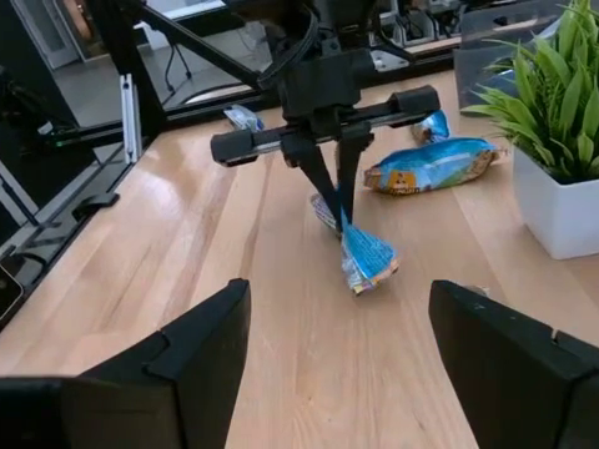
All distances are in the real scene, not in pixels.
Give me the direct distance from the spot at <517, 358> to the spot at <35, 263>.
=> 48.9 centimeters.
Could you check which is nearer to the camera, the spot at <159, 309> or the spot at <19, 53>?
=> The spot at <159, 309>.
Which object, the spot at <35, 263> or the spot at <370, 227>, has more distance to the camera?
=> The spot at <35, 263>.
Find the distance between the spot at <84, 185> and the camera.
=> 285.7 centimeters.
